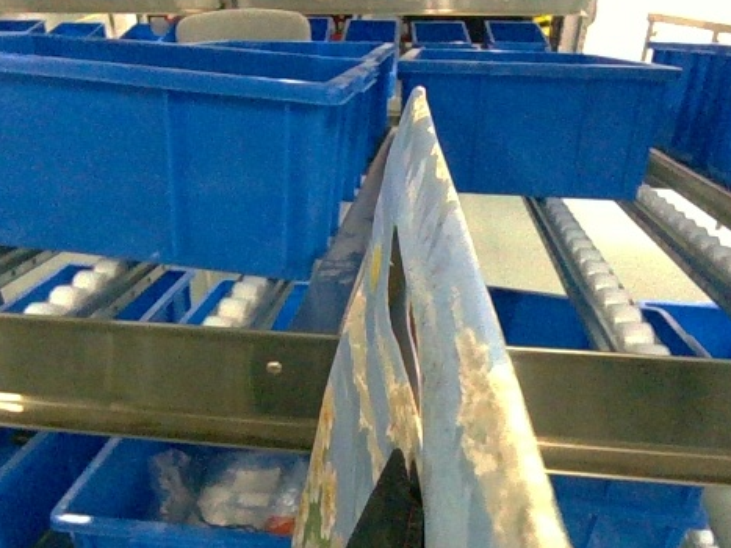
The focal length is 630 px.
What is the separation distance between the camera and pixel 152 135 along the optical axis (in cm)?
52.9

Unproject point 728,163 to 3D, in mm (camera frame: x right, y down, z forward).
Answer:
(505, -152, 884)

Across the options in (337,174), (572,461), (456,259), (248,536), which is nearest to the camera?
(456,259)

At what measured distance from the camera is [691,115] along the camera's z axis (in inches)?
39.30

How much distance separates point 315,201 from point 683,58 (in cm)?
78.0

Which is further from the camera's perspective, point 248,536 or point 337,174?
point 248,536

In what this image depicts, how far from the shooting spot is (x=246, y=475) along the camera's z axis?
1.09 metres

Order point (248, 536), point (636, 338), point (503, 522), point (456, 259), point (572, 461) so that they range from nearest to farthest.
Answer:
1. point (503, 522)
2. point (456, 259)
3. point (572, 461)
4. point (636, 338)
5. point (248, 536)

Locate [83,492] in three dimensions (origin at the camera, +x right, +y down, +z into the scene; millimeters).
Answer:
(-395, 307, 851)

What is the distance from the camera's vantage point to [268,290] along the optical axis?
1.874ft

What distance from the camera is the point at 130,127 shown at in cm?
52.9

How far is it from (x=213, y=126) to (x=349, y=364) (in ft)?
1.29

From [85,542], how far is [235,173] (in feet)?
1.86

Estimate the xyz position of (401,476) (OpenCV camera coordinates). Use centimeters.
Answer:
(0.5, 2.8, 8.4)

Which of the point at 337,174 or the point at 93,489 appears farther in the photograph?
the point at 93,489

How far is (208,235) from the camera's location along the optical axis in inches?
22.15

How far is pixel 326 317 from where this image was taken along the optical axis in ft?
1.58

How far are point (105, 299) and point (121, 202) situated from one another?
0.09m

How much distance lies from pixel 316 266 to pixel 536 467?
49.7 centimetres

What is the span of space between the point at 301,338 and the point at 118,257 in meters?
0.26

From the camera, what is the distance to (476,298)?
0.277ft

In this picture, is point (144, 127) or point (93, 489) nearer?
point (144, 127)

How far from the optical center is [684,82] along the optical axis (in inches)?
40.01
